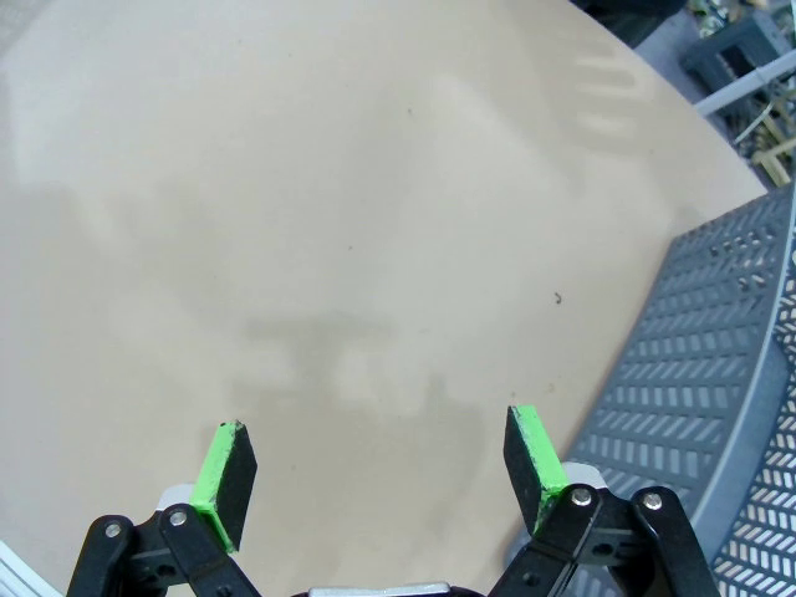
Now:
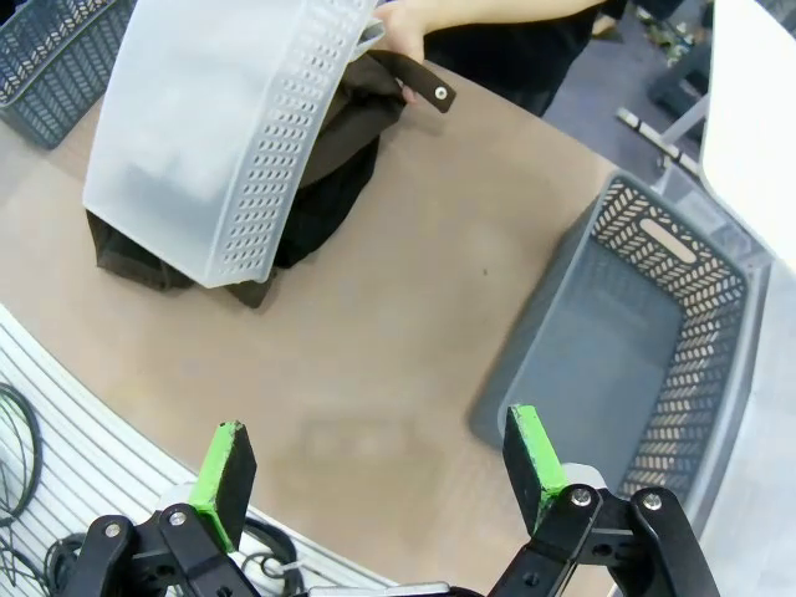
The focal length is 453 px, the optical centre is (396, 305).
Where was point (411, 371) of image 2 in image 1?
[412, 481]
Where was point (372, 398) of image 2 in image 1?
[339, 527]
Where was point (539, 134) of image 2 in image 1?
[638, 76]
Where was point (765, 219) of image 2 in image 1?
out of view
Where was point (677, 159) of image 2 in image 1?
hidden
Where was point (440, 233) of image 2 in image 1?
[486, 220]
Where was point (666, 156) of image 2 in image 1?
hidden
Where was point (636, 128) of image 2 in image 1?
hidden
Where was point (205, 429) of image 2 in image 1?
[67, 543]
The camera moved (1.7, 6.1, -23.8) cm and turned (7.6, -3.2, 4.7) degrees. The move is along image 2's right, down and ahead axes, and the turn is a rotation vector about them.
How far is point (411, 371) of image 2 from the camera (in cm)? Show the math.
In image 1: (412, 481)
Lens distortion: too large to triangulate
Estimated depth ≈ 46.4 cm
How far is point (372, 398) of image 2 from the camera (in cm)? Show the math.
In image 1: (339, 527)
Lens distortion: too large to triangulate
Estimated depth ≈ 45.3 cm
